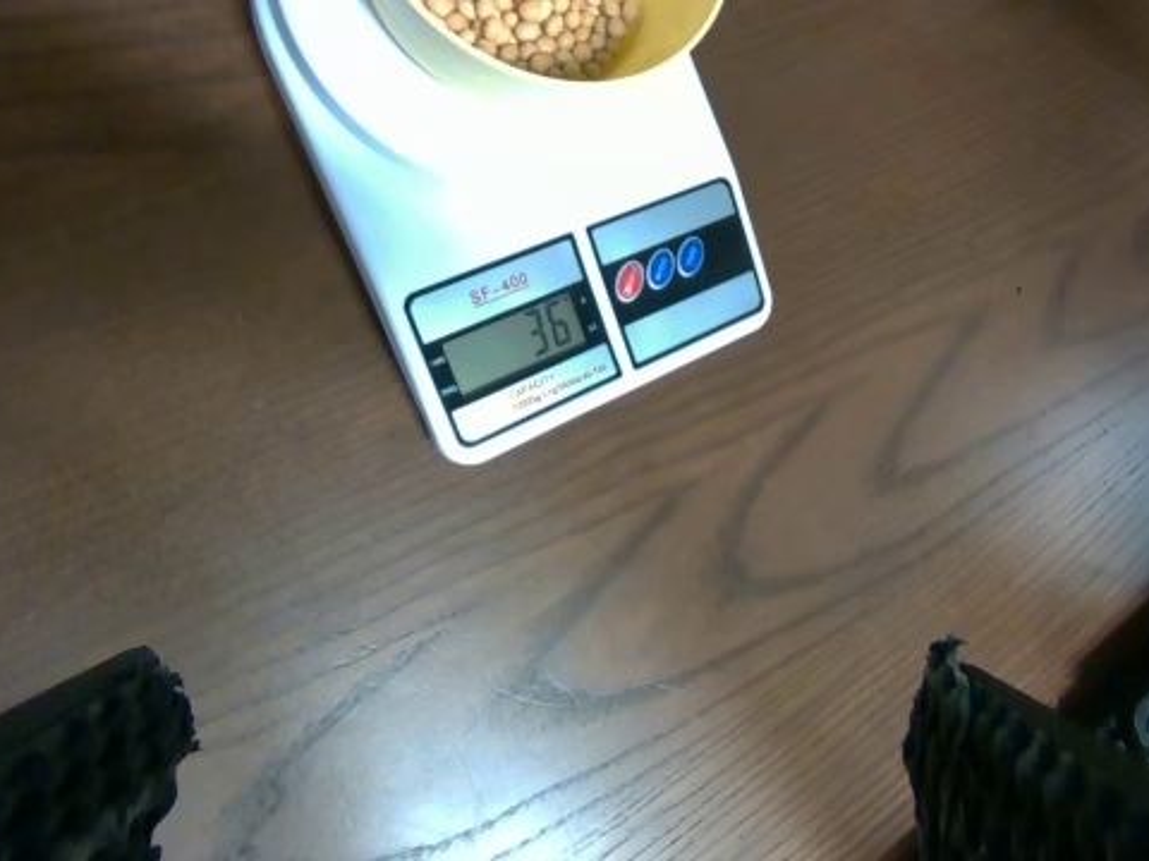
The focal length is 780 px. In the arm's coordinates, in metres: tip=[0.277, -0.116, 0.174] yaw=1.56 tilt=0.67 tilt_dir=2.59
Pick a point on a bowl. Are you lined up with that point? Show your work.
Bowl: pixel (669, 39)
Going straight down, the gripper lands at: (348, 580)
Error right in the image ≈ 0.079 m
Error up in the image ≈ 0.168 m
Image right, in the arm's axes = (cos(yaw), sin(yaw)) = (cos(1.56), sin(1.56)) = (0.011, 1.000)
Image up, in the arm's axes = (-sin(yaw), cos(yaw)) = (-1.000, 0.011)
Move = error right × image right + error up × image up = 0.079 × (0.011, 1.000) + 0.168 × (-1.000, 0.011) = (-0.167, 0.081) m
New position = tip + move = (0.277, -0.116) + (-0.167, 0.081) = (0.110, -0.035) m
Distance to move = √((-0.167)² + 0.081²) = 0.186 m
Lined up (within 0.02 m)? 0.186 ≥ 0.02, so no
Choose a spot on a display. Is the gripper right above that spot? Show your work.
Display: pixel (535, 333)
Going straight down, the gripper lands at: (348, 580)
Error right in the image ≈ 0.058 m
Error up in the image ≈ 0.086 m
Image right, in the arm's axes = (cos(yaw), sin(yaw)) = (cos(1.56), sin(1.56)) = (0.011, 1.000)
Image up, in the arm's axes = (-sin(yaw), cos(yaw)) = (-1.000, 0.011)
Move = error right × image right + error up × image up = 0.058 × (0.011, 1.000) + 0.086 × (-1.000, 0.011) = (-0.085, 0.059) m
New position = tip + move = (0.277, -0.116) + (-0.085, 0.059) = (0.192, -0.057) m
Distance to move = √((-0.085)² + 0.059²) = 0.103 m
Lined up (within 0.02 m)? 0.103 ≥ 0.02, so no
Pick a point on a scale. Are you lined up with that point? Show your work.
Scale: pixel (544, 223)
Going straight down, the gripper lands at: (348, 580)
Error right in the image ≈ 0.059 m
Error up in the image ≈ 0.125 m
Image right, in the arm's axes = (cos(yaw), sin(yaw)) = (cos(1.56), sin(1.56)) = (0.011, 1.000)
Image up, in the arm's axes = (-sin(yaw), cos(yaw)) = (-1.000, 0.011)
Move = error right × image right + error up × image up = 0.059 × (0.011, 1.000) + 0.125 × (-1.000, 0.011) = (-0.124, 0.060) m
New position = tip + move = (0.277, -0.116) + (-0.124, 0.060) = (0.153, -0.056) m
Distance to move = √((-0.124)² + 0.060²) = 0.138 m
Lined up (within 0.02 m)? 0.138 ≥ 0.02, so no
